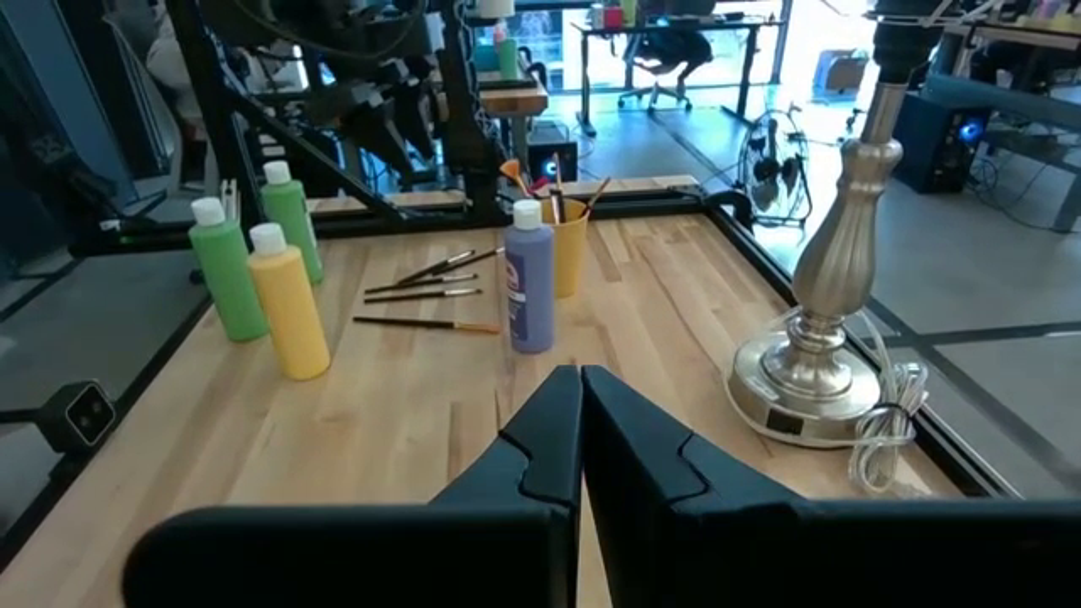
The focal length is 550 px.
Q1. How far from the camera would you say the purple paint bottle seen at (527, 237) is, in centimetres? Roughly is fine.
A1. 53 centimetres

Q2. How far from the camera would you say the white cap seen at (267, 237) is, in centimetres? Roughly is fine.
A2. 50 centimetres

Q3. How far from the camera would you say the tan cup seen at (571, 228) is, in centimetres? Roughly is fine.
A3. 64 centimetres

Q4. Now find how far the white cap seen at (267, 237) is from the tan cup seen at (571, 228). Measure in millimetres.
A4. 318 millimetres

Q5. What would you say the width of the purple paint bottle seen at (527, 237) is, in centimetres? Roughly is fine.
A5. 5 centimetres

